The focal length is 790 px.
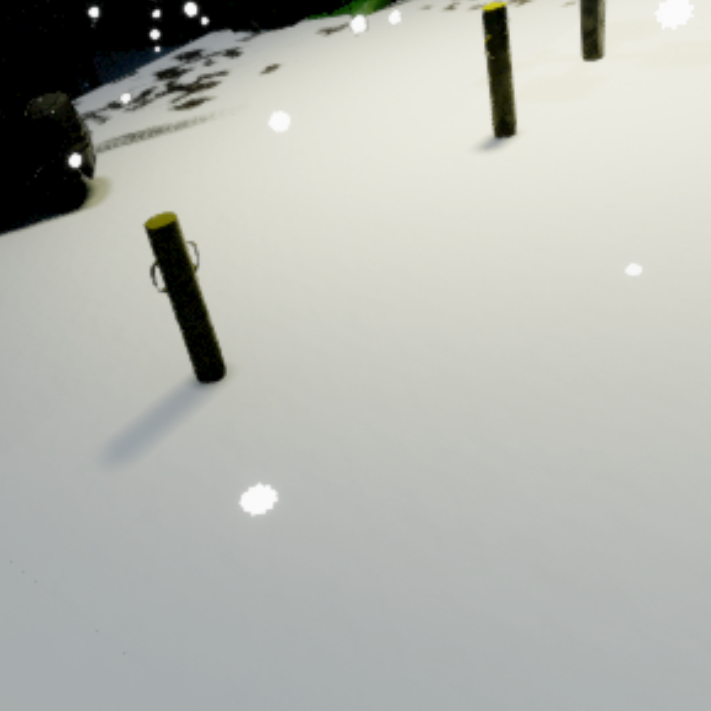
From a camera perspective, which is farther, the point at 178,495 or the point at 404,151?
the point at 404,151

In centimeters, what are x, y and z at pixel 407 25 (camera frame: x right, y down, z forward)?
(75, -525, 1261)

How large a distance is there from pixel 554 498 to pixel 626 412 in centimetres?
70

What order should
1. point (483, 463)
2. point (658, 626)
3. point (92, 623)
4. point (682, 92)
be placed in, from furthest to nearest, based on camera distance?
point (682, 92), point (483, 463), point (92, 623), point (658, 626)

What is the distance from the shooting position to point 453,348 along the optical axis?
4988 mm

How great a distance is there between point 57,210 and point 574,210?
565 centimetres

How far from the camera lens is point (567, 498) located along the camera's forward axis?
3.87 metres

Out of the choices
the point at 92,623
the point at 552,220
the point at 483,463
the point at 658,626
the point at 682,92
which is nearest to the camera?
the point at 658,626

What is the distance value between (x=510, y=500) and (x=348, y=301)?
218 centimetres

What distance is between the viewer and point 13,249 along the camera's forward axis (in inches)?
321

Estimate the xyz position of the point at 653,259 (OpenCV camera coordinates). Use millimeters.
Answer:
(1822, -626, 5414)

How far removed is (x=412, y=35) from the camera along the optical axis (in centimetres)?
1204

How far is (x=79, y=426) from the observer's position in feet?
16.2

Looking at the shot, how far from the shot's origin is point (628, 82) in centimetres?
813

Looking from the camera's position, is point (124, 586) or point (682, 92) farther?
point (682, 92)

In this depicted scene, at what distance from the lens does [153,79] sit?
1351cm

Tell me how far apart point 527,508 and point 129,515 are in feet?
6.67

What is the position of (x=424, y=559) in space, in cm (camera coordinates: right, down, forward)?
(28, 90, 369)

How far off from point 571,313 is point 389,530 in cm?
197

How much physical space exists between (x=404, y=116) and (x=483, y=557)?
6.51 metres

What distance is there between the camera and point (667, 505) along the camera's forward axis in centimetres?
377

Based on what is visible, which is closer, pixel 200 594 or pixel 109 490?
pixel 200 594

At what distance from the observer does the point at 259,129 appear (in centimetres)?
984
